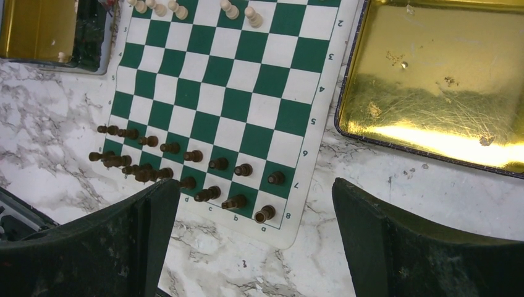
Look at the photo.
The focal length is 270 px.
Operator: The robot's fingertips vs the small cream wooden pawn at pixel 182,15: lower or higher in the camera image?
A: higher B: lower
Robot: B
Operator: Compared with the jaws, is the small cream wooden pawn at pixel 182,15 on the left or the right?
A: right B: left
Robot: B
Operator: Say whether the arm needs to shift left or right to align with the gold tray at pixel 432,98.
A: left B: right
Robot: B
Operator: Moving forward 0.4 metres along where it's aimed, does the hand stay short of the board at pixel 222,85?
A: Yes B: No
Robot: B
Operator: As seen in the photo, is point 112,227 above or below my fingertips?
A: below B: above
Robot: A
